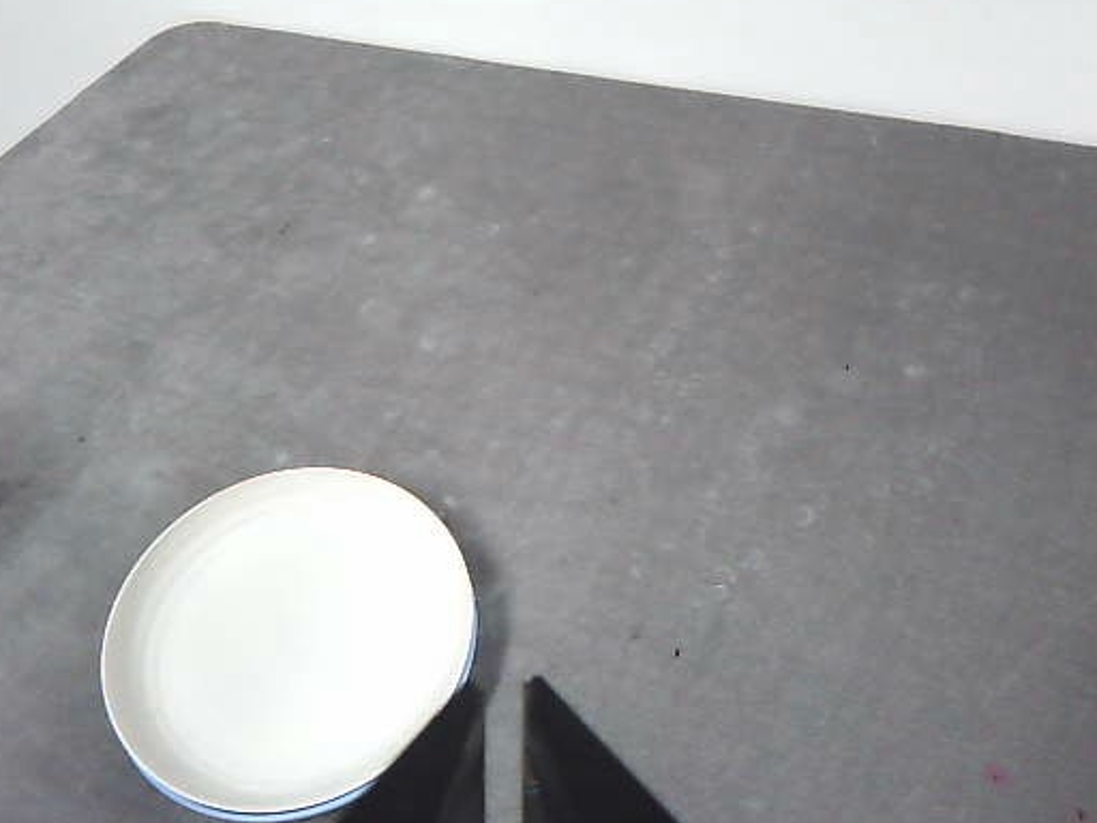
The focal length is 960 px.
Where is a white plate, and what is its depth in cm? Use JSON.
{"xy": [290, 633], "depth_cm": 55.0}
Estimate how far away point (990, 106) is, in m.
0.74
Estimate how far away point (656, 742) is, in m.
0.49
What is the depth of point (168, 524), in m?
0.61
